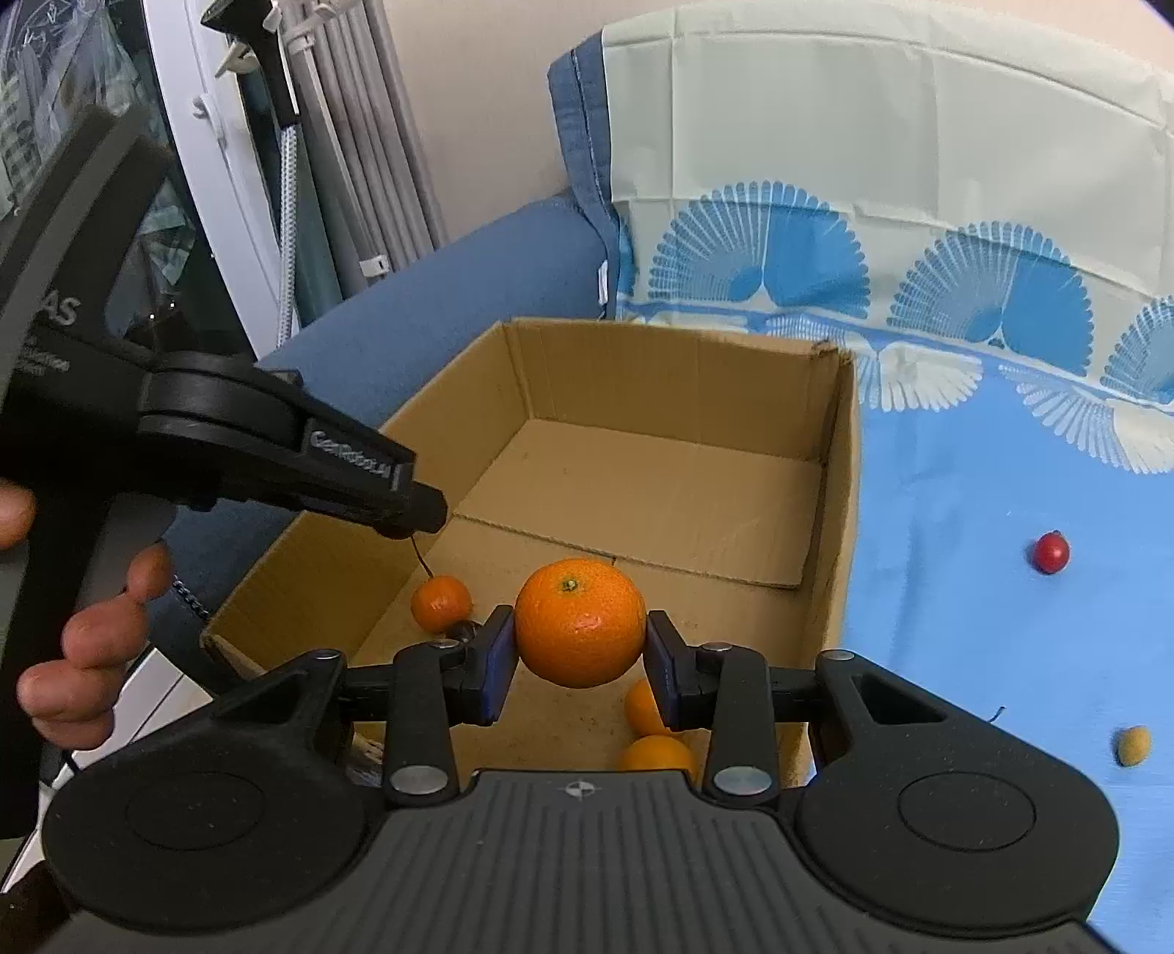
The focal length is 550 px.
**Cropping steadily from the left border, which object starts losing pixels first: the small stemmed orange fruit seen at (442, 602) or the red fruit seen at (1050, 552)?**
the small stemmed orange fruit

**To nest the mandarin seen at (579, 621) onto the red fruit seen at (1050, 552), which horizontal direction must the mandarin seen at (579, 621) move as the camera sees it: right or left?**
right

